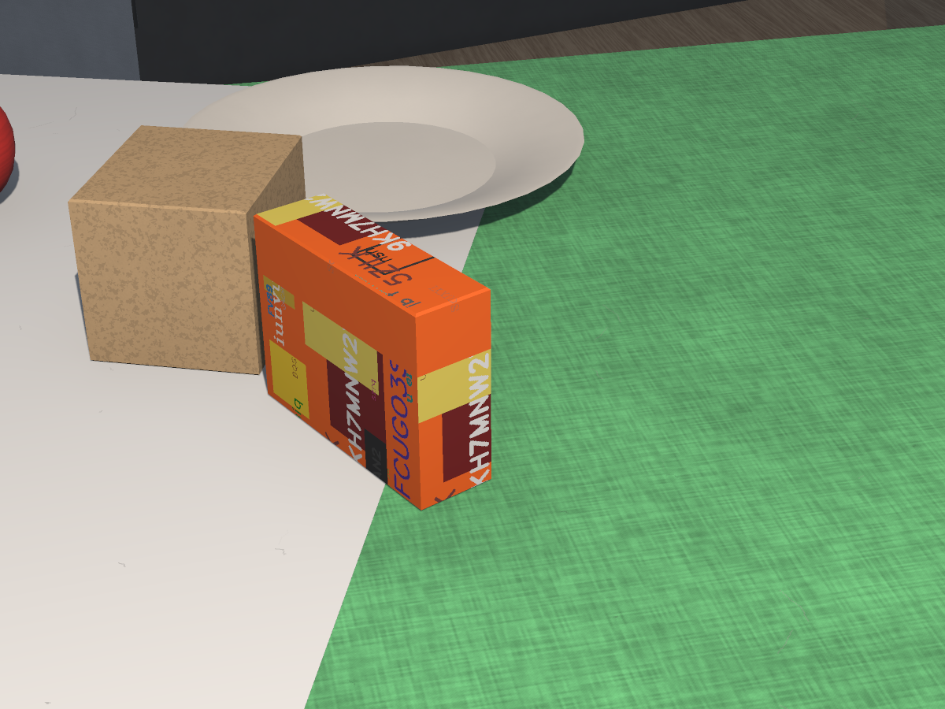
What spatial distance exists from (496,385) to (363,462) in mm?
70

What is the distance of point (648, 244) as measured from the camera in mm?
688

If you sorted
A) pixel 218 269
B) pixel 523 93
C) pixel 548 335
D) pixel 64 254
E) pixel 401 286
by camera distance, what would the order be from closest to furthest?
1. pixel 401 286
2. pixel 218 269
3. pixel 548 335
4. pixel 64 254
5. pixel 523 93

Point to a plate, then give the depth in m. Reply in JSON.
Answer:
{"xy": [409, 136], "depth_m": 0.783}

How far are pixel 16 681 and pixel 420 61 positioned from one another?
2.956 meters

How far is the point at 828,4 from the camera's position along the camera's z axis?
3.630 m

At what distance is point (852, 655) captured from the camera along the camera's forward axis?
18.03 inches

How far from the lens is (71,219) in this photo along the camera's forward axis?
22.69 inches

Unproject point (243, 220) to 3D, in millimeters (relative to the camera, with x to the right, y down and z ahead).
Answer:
(-79, -46, 564)

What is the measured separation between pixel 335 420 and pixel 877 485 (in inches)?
7.07

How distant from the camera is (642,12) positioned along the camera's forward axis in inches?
139.88

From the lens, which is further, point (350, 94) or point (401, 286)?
point (350, 94)

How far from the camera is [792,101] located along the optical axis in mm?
831

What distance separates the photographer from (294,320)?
0.548 meters

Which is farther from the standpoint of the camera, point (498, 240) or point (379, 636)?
point (498, 240)

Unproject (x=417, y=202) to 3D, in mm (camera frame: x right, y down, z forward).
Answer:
(-24, -67, 717)

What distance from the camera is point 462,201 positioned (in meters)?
0.703

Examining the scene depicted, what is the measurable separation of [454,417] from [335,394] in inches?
1.97
